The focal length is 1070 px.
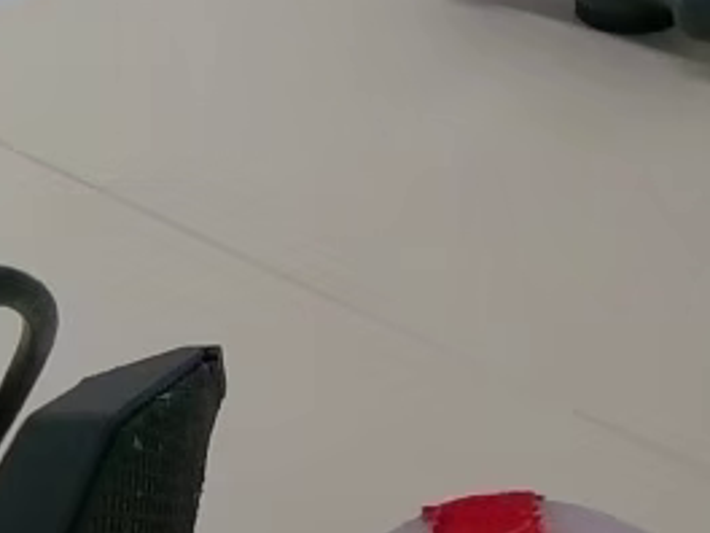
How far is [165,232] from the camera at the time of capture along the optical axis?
481mm

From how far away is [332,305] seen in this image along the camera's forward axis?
1.401 feet

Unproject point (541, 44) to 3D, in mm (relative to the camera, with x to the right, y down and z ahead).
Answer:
(107, -126, 596)

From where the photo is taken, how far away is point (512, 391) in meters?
0.376

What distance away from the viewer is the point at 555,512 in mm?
90

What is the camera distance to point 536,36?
0.602 meters

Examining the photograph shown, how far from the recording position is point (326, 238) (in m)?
0.464

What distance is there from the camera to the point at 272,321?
42.3cm

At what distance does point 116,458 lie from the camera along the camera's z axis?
0.076m

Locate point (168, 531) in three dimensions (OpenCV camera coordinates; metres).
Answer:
(-0.015, 0.021, 0.086)

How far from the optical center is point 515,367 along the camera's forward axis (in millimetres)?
386
